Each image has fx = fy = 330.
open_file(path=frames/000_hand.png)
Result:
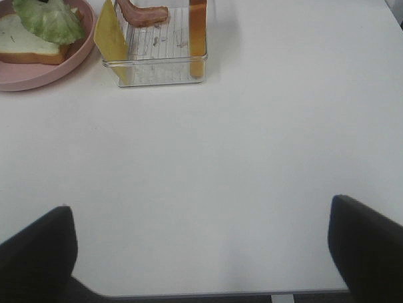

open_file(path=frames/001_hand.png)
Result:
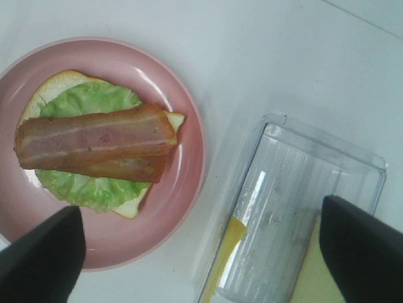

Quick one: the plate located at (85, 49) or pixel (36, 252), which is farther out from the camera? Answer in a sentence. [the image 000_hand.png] Of pixel (36, 252) and the plate located at (85, 49), the more remote from the camera is the plate located at (85, 49).
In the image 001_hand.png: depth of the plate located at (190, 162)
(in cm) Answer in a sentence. The depth of the plate located at (190, 162) is 32.6cm.
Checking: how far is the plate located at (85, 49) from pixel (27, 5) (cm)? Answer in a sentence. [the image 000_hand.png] In the real scene, the plate located at (85, 49) and pixel (27, 5) are separated by 8.8cm, point to point.
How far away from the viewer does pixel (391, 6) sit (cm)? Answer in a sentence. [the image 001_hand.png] In camera coordinates, pixel (391, 6) has a depth of 37.7cm.
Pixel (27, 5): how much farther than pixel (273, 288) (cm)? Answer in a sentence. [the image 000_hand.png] Subtracting the depth of pixel (273, 288) from that of pixel (27, 5) gives 12.5cm.
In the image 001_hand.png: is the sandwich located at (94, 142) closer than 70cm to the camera yep
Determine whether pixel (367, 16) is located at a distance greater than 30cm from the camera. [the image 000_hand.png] yep
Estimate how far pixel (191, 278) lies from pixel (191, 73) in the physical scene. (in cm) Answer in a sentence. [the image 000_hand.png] As the crow flies, pixel (191, 73) to pixel (191, 278) is 24.4cm.
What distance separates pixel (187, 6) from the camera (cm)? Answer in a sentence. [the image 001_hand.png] The distance between the lens and pixel (187, 6) is 33.8cm.
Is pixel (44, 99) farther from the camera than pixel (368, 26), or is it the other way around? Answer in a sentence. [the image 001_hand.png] Given pixel (44, 99) and pixel (368, 26), the farther one from the lens is pixel (368, 26).
